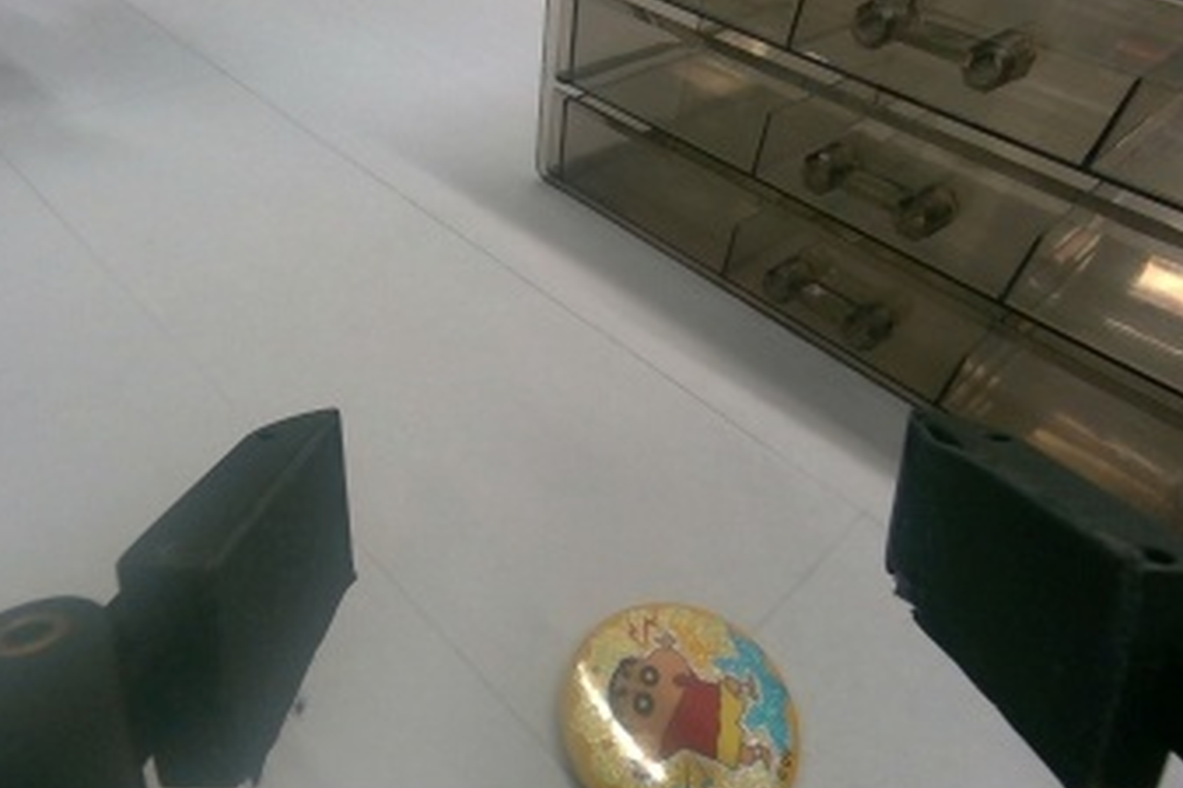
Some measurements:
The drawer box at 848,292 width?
Approximately 28 mm.

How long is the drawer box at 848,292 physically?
Approximately 68 mm.

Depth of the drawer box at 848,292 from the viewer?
Approximately 202 mm.

